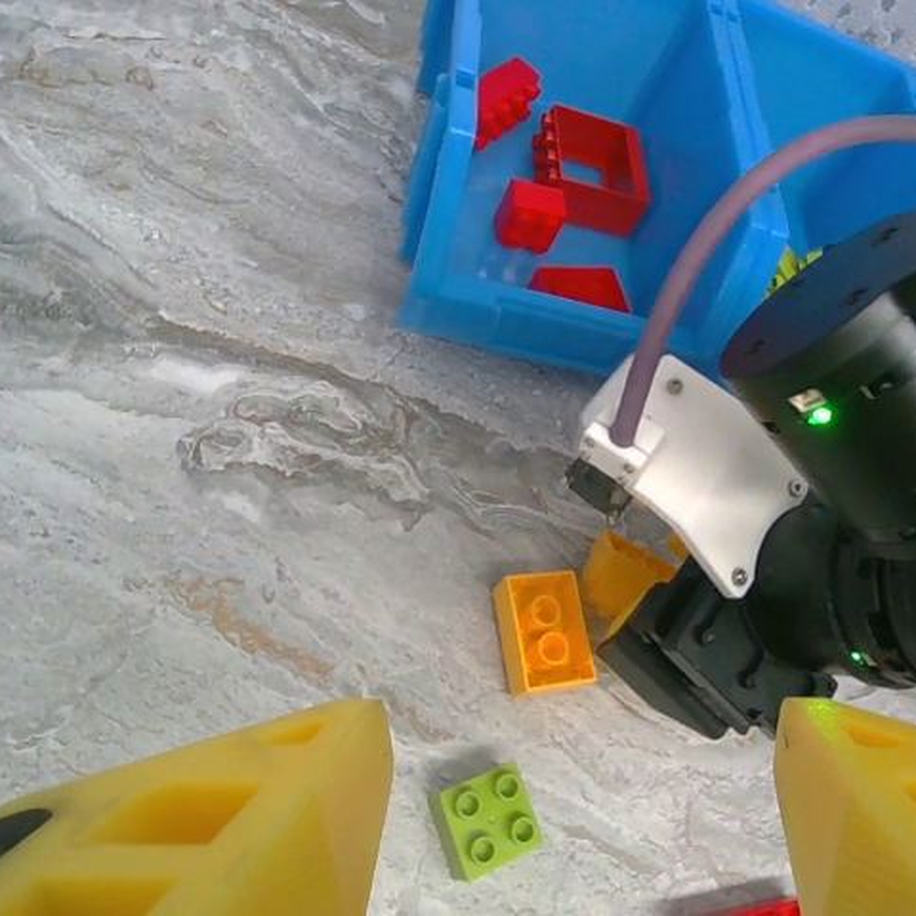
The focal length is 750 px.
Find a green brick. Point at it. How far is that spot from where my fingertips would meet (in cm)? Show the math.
Where the fingertips would meet: pixel (582, 740), depth ≈ 9.3 cm
Green brick: pixel (489, 819), depth ≈ 27.2 cm
Ahead = object depth - fingertip depth = 27.2 - 9.3 = 17.9 cm
Right of the fingertips ≈ -3.2 cm
Down from the fingertips ≈ 9.7 cm
Straight-line distance = √(ahead² + right² + down²) = √(17.9² + (-3.2)² + 9.7²) = 20.6 cm
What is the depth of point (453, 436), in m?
0.359
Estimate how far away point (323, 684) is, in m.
0.288
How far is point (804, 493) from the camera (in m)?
0.254
